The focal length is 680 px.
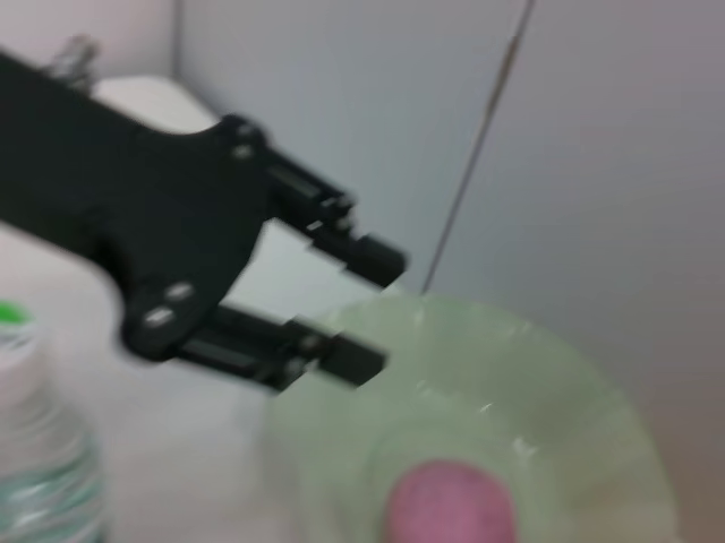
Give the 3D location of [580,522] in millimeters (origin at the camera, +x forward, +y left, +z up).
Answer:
(371, -113, -134)

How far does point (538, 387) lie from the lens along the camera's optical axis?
16.82 inches

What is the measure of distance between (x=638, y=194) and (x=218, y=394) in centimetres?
26.2

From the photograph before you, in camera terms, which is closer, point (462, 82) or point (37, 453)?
point (37, 453)

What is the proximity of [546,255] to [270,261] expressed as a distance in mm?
206

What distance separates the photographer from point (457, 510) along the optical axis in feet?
1.046

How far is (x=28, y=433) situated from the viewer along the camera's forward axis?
0.685 feet

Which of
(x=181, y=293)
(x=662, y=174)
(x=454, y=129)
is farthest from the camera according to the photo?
(x=454, y=129)

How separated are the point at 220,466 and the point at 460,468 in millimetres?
132

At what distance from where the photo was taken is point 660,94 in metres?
0.337

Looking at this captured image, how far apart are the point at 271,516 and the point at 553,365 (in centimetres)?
19.0

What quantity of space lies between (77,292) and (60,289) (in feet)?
0.034

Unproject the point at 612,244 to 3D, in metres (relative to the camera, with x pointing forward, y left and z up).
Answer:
(0.382, -0.134, 0.016)

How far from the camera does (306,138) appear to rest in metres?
0.582

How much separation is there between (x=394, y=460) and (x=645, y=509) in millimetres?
136

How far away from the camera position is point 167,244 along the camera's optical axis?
16.2 centimetres

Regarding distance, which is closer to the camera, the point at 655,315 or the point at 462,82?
the point at 655,315

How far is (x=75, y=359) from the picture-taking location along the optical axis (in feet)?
1.330

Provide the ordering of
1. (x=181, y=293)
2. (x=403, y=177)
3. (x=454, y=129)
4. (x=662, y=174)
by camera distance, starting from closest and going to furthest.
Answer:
(x=181, y=293), (x=662, y=174), (x=454, y=129), (x=403, y=177)

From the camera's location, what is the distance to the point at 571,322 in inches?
16.53

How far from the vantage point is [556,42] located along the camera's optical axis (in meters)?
0.373

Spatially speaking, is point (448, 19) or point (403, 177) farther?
point (403, 177)

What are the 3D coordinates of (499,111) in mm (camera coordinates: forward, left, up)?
(416, -78, 98)
